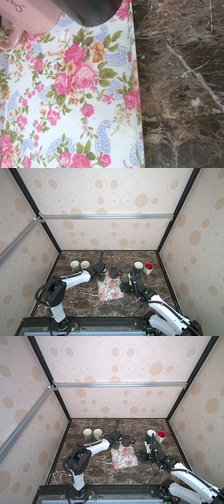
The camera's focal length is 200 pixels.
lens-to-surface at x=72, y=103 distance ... 9.6 in
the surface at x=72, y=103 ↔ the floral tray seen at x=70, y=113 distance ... 0.5 in
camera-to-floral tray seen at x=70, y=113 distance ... 9.6 in
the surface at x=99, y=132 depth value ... 8.9 in
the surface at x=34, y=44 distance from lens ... 11.1 in
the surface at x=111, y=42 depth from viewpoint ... 9.4 in
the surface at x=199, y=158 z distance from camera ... 7.6 in
